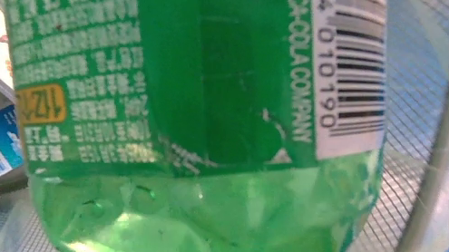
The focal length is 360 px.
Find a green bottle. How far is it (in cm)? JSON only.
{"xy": [199, 127], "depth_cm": 5.1}
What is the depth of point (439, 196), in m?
0.145
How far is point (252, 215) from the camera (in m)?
0.055
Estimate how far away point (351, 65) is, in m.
0.057
